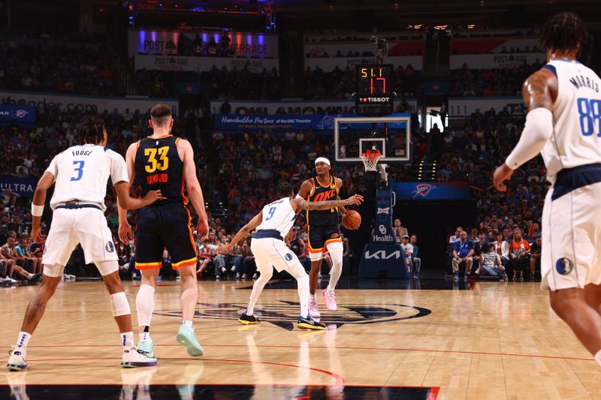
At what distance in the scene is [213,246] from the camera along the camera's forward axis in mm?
21750

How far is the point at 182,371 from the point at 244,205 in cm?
2073

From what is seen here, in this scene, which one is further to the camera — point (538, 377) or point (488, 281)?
point (488, 281)

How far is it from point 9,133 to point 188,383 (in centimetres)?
2519

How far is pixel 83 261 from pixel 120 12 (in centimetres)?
1805

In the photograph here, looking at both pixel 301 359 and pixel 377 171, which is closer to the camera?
pixel 301 359

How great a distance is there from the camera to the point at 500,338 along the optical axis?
27.9 feet

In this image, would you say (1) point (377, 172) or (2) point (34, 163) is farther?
(2) point (34, 163)

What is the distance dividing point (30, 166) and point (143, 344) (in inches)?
855

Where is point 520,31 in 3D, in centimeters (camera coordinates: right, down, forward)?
(1008, -775, 3459)

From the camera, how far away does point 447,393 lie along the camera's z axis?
17.6 feet

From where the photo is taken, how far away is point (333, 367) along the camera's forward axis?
651 cm

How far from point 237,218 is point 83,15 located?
1586 centimetres

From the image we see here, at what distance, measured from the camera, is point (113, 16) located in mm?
36594

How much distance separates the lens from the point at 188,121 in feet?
107

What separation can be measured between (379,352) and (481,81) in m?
27.3

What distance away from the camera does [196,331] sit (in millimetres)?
9328

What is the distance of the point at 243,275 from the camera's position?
68.9 ft

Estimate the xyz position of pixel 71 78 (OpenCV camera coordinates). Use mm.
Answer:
(-9732, -5178, 32094)

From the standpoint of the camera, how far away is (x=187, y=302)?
6809 mm

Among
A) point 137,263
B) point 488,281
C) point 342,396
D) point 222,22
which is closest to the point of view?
point 342,396

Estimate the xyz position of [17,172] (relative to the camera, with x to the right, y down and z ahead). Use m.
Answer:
(-9.72, -0.96, 25.94)

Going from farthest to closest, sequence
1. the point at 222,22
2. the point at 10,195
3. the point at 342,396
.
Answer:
the point at 222,22, the point at 10,195, the point at 342,396
